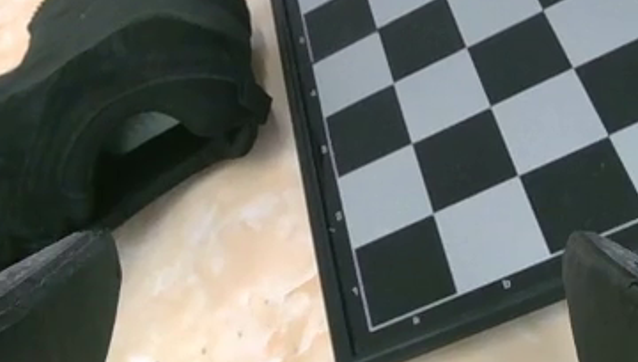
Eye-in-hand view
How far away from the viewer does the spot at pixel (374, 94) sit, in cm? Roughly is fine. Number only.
34

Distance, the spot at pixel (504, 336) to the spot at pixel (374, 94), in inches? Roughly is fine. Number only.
5

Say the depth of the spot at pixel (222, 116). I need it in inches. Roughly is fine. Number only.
14

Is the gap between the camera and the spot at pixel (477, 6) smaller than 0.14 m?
nope

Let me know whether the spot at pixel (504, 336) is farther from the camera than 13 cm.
yep

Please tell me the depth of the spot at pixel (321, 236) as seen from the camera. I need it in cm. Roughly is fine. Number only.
32

